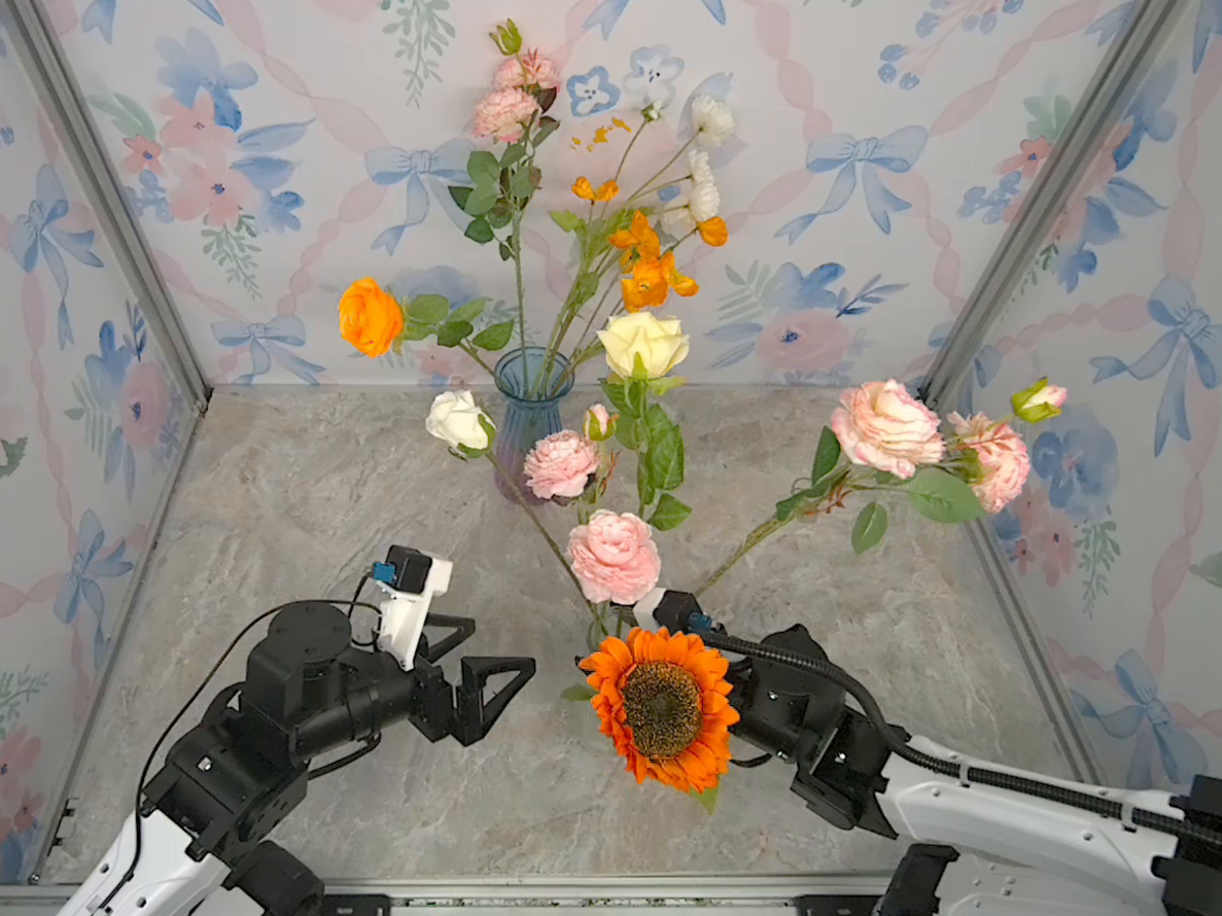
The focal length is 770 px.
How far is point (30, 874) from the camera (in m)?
0.842
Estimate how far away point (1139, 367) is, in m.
0.866
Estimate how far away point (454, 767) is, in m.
0.865
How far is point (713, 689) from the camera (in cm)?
48.6
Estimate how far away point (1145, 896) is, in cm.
45.1
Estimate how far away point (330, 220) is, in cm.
104.0
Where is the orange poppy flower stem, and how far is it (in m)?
(638, 273), 0.831 m
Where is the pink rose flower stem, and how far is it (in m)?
(497, 179), 0.878 m
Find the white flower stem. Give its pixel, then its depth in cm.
(686, 181), 88.5 cm
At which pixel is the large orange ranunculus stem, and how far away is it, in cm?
(373, 318), 71.9 cm
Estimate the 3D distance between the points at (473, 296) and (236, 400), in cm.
42.3
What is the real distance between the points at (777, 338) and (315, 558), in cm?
76.9
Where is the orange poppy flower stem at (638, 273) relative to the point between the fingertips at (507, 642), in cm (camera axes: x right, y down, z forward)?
14.0, -36.7, 14.6
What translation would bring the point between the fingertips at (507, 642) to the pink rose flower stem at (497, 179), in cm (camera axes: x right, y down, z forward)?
-1.5, -48.6, 19.3
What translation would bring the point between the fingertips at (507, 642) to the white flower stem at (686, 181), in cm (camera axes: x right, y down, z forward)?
20.2, -48.6, 20.0
